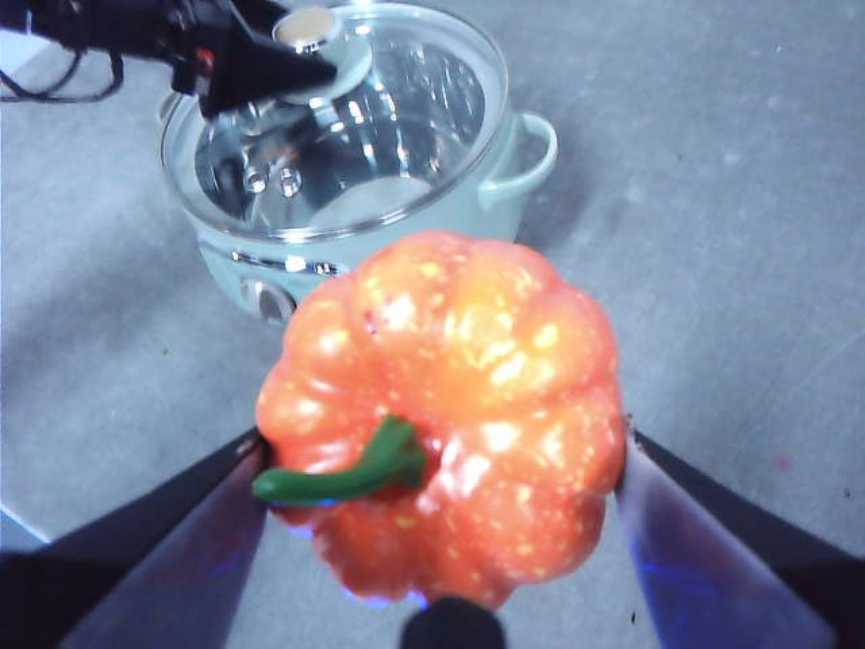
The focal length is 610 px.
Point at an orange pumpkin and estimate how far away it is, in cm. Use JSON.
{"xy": [460, 406], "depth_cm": 10.6}
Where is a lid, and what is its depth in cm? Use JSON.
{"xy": [350, 123], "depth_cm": 52.1}
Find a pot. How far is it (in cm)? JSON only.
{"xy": [500, 175], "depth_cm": 39.2}
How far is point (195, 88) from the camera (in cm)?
36.4
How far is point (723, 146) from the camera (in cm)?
53.3
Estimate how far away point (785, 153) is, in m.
0.518
